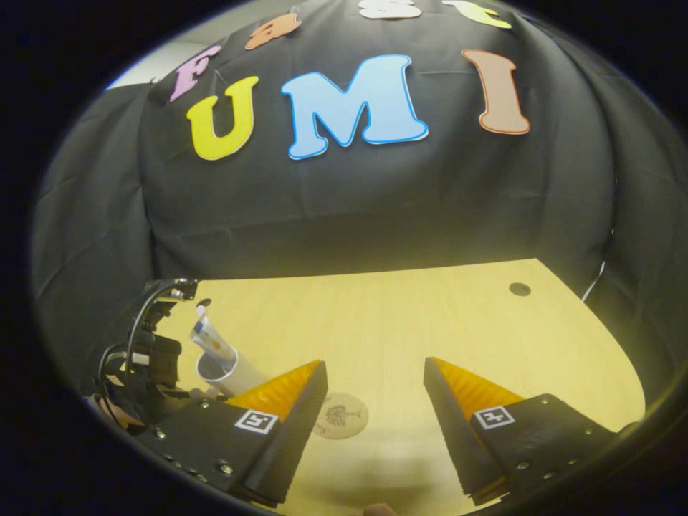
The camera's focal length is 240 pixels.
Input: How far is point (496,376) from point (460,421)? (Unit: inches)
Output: 11.8 in
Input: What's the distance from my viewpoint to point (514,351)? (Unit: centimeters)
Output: 28.7 cm
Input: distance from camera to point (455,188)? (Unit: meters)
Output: 0.489 m
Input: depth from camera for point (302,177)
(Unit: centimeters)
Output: 58.3 cm
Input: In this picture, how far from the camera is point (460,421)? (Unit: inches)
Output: 2.5 in
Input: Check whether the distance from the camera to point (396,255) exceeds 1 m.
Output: No
